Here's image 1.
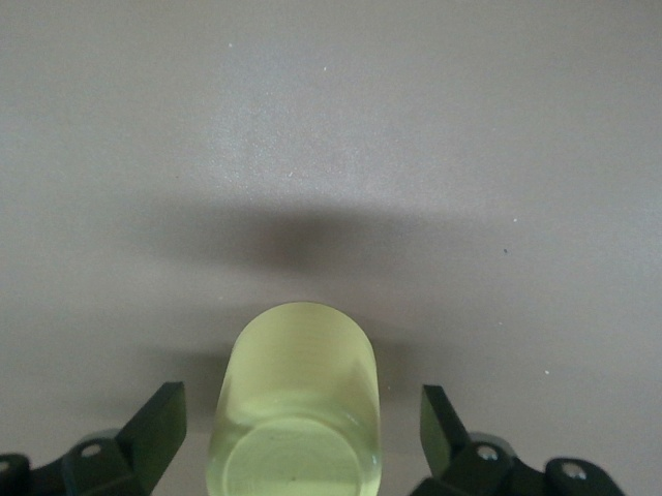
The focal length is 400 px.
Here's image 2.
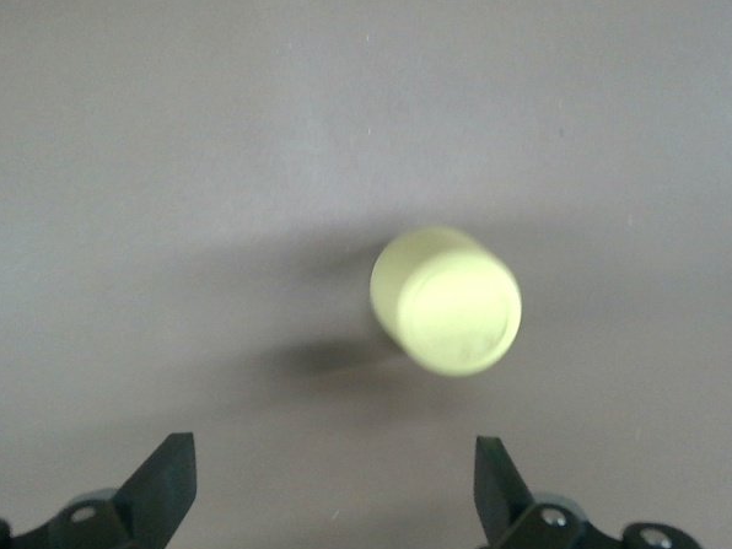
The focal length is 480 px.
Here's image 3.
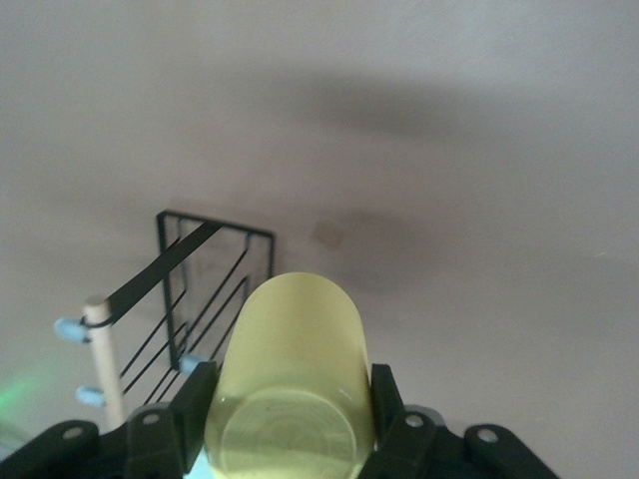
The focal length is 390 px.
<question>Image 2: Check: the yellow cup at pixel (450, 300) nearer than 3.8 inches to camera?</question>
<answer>no</answer>
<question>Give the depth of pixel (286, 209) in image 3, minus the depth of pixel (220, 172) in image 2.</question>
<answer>3.8 inches</answer>
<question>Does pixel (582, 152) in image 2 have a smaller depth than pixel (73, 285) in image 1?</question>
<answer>no</answer>
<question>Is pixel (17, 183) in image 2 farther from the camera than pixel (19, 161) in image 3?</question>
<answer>no</answer>
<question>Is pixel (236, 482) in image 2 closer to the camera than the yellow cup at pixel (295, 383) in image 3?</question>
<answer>no</answer>
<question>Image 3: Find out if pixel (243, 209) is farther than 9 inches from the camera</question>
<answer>yes</answer>
